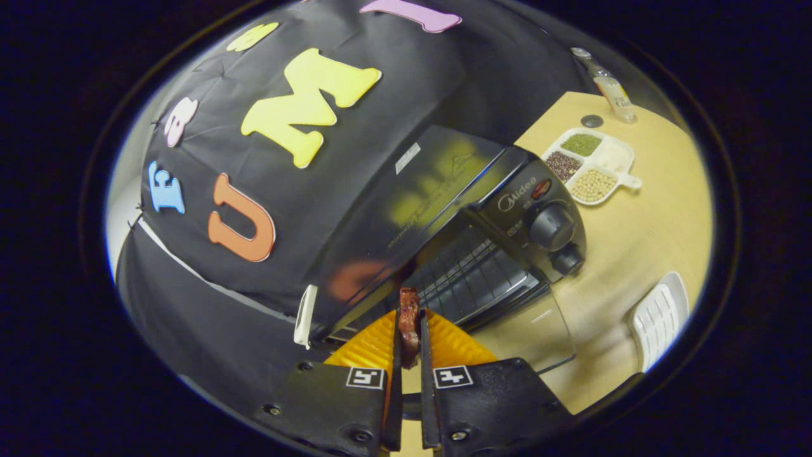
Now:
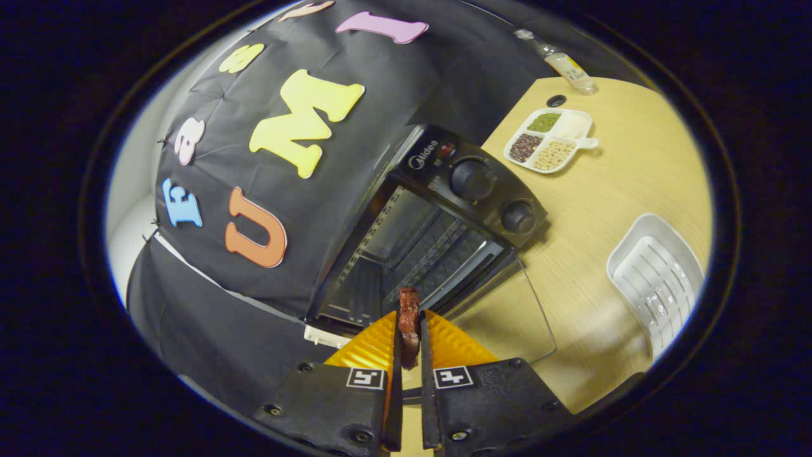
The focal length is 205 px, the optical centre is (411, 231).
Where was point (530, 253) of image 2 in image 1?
[559, 285]
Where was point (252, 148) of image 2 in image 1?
[244, 131]
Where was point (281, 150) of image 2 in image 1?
[277, 134]
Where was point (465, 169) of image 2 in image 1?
[552, 217]
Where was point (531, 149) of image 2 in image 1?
[567, 172]
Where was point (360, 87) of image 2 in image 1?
[377, 73]
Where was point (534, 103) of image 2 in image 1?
[567, 119]
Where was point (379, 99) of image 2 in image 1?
[396, 88]
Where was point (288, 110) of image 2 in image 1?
[290, 91]
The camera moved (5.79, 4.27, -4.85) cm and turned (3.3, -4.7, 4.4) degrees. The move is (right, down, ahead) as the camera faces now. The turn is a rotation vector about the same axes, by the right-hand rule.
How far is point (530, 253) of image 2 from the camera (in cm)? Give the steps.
Match in image 1: (559, 285)
Lens distortion: too large to triangulate
Depth: about 22.8 cm
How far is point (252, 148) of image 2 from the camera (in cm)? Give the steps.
Match in image 1: (244, 131)
Lens distortion: too large to triangulate
Depth: about 47.3 cm
